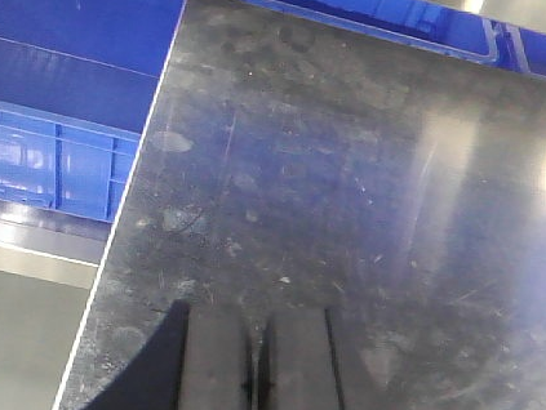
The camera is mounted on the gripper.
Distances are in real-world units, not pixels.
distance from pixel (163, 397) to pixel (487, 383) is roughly 284 millimeters
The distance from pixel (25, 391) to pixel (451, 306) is 907 millimeters.
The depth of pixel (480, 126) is 472 millimeters.
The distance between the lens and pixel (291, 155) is 403 millimeters.
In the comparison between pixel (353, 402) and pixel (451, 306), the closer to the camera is pixel (353, 402).
